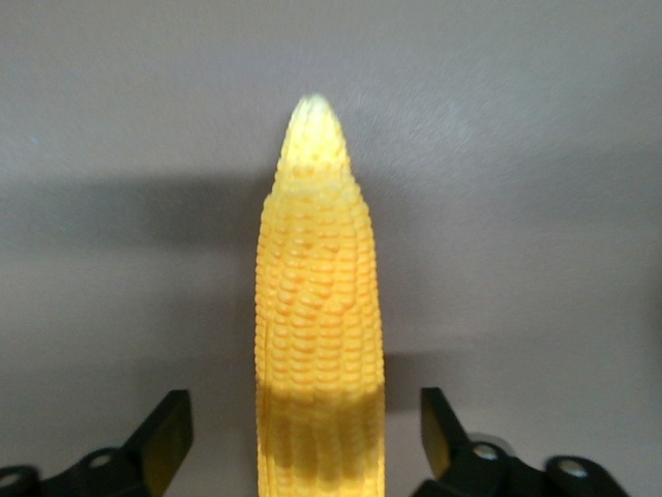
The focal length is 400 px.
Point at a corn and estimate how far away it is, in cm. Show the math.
Location: (318, 321)
Edges: (255, 298), (376, 295)
Span in the image = sqrt((376 - 255)^2 + (298 - 295)^2) = 121 px
True span: about 4.2 cm
Depth = focal length * true span / span in the image = 400 * 4.2 / 121 = 13.9 cm
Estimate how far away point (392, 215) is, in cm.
15.9
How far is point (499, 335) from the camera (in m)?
0.170
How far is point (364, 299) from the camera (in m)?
0.134
